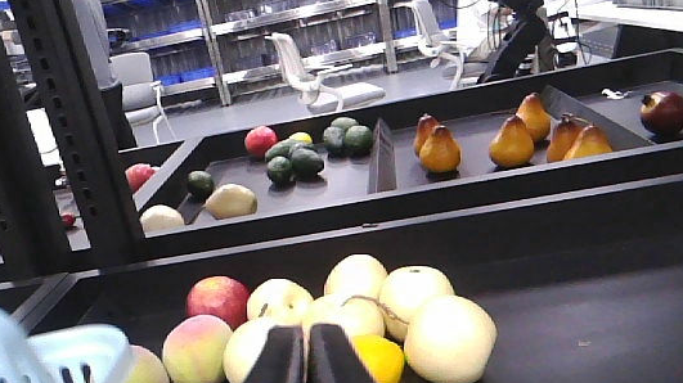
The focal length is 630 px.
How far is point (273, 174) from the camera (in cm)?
130.0
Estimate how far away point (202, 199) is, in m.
1.33
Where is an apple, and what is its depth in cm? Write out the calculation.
Position in the image: (665, 109)
Edge pixels: (666, 91), (666, 135)
Span in pixels = 135 - 91 = 44 px
Physical span ≈ 7.4 cm
Distance = focal length * physical span / span in pixels = 630 * 7.4 / 44 = 106.0 cm
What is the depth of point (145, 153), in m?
1.64
